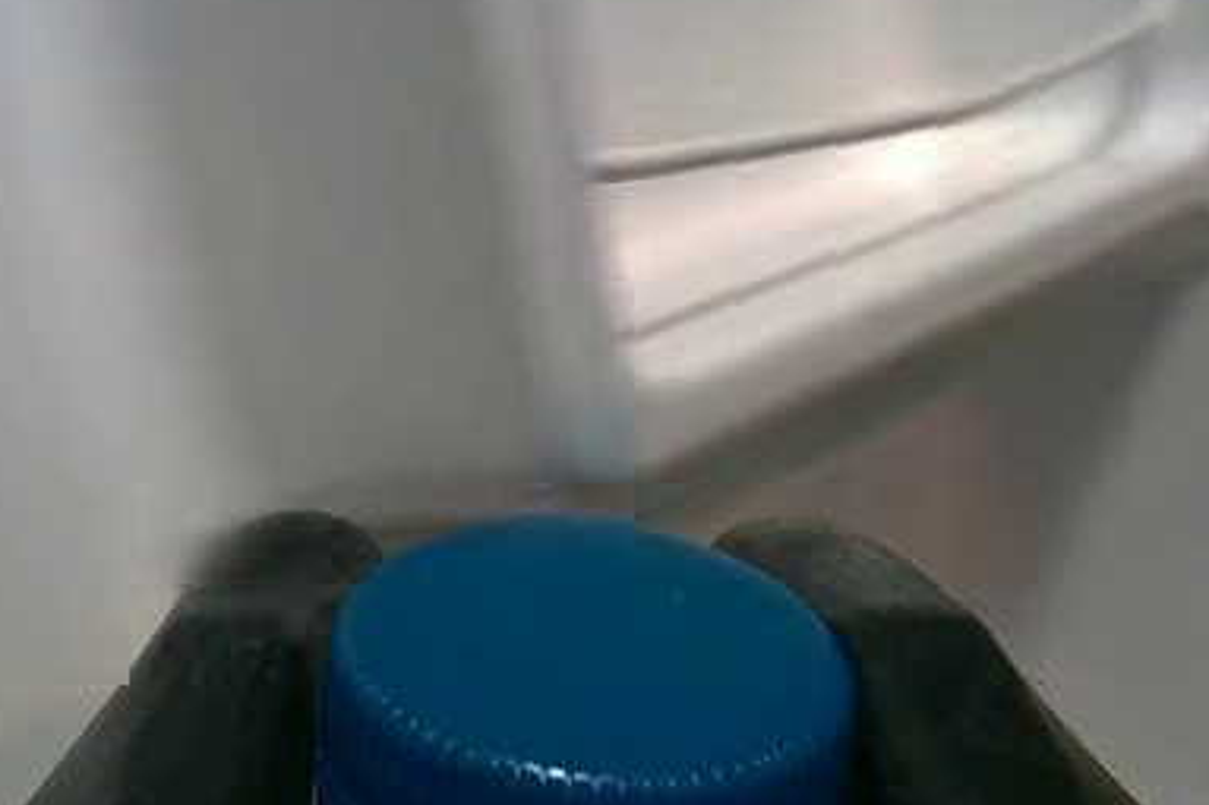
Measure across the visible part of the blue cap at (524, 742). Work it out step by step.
Real size ≈ 2.7 cm
Opposite edges: (323, 717), (840, 782)
Apparent size = √((840 - 323)² + (782 - 717)²) = 521 px
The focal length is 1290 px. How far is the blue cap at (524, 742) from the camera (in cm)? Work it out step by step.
Distance = focal length · real size / apparent size = 1290 · 2.7 / 521 = 6.7 cm
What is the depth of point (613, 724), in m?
0.065
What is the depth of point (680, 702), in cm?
6.7
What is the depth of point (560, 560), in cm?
7.9
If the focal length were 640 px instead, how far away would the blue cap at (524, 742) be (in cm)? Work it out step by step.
Distance = focal length · real size / apparent size = 640 · 2.7 / 521 = 3.3 cm
